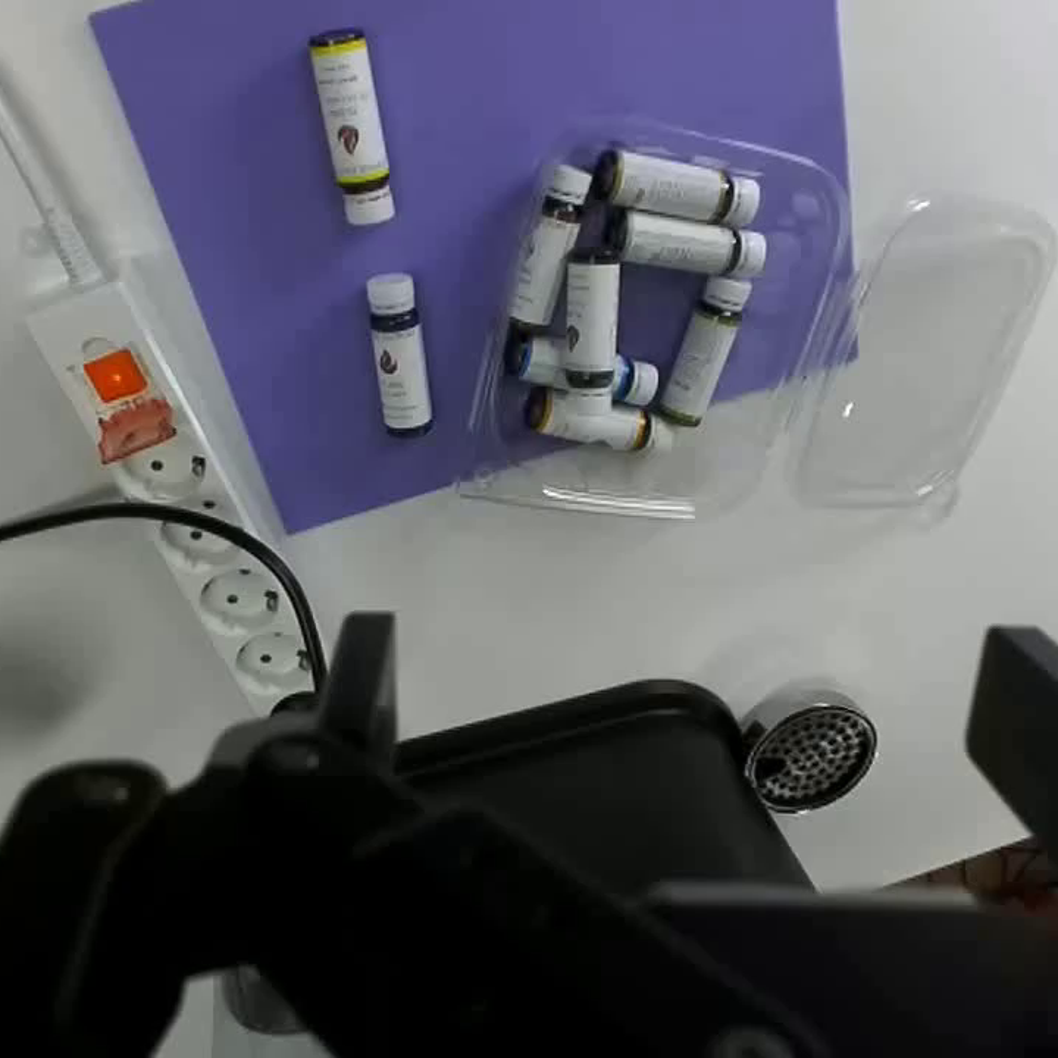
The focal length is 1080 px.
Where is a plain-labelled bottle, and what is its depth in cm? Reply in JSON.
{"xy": [401, 354], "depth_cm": 51.7}
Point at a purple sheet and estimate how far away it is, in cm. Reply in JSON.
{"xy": [249, 190], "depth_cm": 48.8}
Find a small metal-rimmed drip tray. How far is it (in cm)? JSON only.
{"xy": [810, 751], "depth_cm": 72.5}
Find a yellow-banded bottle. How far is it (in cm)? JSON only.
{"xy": [353, 125], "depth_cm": 46.6}
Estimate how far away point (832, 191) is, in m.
0.545
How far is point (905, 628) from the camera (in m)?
0.714
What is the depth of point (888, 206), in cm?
55.8
